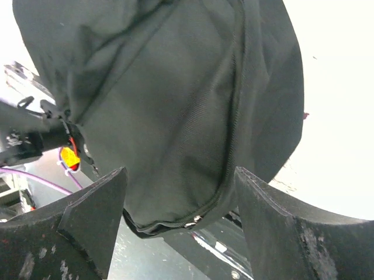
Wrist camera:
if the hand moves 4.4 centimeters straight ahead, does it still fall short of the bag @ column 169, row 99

yes

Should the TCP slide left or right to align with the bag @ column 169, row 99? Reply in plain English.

The bag @ column 169, row 99 lies to the gripper's left.

